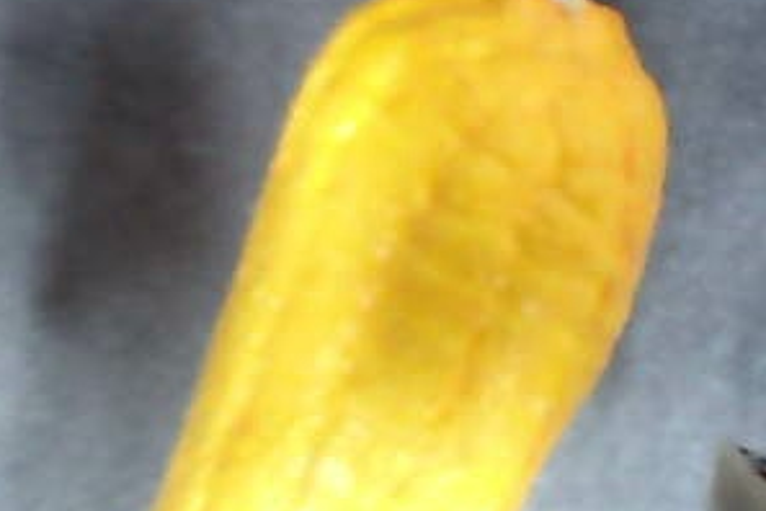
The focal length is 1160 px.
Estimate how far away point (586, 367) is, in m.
0.118
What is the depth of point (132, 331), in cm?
15.3
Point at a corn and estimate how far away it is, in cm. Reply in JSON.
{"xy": [367, 483], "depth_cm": 11.4}
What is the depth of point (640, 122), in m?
0.116
